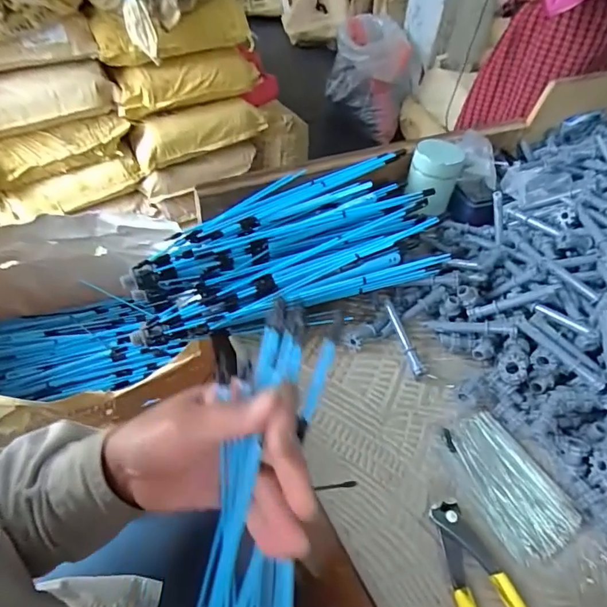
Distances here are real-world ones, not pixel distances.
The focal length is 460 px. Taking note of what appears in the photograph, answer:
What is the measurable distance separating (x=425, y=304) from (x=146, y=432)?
1.154ft

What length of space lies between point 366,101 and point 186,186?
1.118 meters

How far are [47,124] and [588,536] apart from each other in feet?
4.495

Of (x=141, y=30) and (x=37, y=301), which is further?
(x=141, y=30)

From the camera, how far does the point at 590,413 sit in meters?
0.441

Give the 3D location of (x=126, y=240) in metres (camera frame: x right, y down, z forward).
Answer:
(-0.291, -0.104, 0.754)

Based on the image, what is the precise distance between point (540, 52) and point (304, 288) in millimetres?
1040

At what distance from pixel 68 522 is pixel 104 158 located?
123.3 cm

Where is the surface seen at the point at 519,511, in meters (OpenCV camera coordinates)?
(0.187, 0.180, 0.397)

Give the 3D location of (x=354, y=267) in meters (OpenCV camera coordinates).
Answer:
(0.058, -0.040, 0.518)

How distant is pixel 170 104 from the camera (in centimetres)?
129.8

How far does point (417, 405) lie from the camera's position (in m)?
0.463

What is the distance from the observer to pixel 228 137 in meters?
1.447

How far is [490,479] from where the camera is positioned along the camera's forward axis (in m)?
0.416

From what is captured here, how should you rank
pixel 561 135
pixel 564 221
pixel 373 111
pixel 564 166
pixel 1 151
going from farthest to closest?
pixel 373 111, pixel 1 151, pixel 561 135, pixel 564 166, pixel 564 221

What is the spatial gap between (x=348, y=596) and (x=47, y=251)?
80.6cm

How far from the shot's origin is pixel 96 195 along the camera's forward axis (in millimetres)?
1357

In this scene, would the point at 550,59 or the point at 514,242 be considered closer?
the point at 514,242

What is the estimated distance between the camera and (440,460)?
0.424 metres

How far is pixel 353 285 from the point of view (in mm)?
524

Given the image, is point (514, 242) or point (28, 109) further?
point (28, 109)

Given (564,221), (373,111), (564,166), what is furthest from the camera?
(373,111)

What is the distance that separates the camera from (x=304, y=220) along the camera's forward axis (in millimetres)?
529
